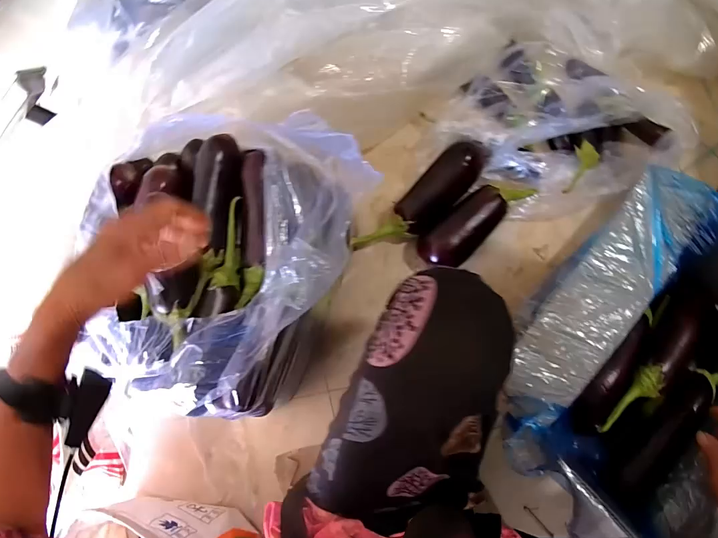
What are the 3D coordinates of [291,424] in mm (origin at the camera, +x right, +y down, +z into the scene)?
(-137, 316, 791)

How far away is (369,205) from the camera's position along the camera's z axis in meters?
0.742

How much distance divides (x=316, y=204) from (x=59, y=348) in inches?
13.79

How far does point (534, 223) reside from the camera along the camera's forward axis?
68.7cm

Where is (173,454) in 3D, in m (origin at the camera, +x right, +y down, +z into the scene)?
(-0.399, 0.391, 0.755)

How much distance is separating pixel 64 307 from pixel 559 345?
0.412 m

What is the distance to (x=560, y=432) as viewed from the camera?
336 millimetres

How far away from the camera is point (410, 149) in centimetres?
75.0

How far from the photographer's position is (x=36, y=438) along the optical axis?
0.222 meters

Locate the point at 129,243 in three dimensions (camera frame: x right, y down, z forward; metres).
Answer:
(-0.168, -0.023, 0.271)

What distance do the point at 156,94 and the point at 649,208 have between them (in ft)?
2.128

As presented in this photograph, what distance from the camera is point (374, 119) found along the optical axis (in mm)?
729

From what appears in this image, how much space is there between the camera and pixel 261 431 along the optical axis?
76.3 centimetres

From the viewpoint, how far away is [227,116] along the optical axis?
0.577 meters

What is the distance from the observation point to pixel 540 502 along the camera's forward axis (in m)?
0.593

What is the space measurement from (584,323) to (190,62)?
1.935ft

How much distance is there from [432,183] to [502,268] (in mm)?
189

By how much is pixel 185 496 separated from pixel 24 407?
0.637 m
